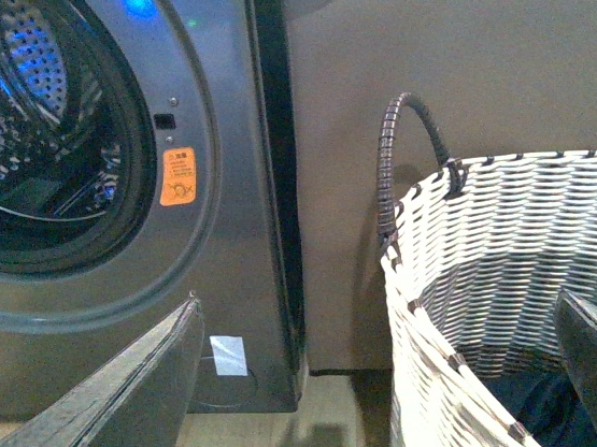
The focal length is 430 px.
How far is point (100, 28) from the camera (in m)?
0.361
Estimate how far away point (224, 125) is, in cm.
39.8
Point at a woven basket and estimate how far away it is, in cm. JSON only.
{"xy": [486, 239], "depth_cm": 44.6}
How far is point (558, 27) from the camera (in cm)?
36.8
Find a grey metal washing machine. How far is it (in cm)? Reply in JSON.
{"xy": [132, 190], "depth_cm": 44.3}
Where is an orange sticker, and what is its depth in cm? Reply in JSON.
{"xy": [178, 160], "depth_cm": 42.0}
